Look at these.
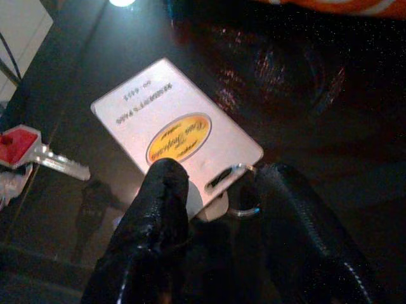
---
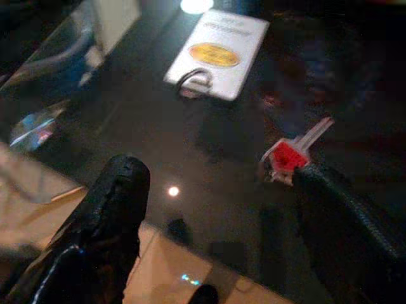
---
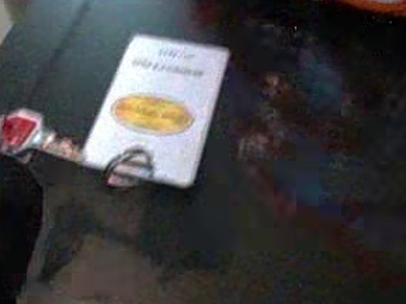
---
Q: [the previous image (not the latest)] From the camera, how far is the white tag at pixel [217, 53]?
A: ~175 mm.
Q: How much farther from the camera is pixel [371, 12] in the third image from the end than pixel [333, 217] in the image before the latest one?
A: 75 mm.
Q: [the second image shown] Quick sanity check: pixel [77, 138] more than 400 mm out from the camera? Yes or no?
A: No.
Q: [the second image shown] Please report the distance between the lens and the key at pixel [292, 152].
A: ~136 mm.
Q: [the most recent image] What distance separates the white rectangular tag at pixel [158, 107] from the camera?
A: ~258 mm.
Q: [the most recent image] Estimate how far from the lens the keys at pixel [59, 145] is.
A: ~256 mm.
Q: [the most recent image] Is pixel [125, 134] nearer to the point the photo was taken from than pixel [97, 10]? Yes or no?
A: Yes.
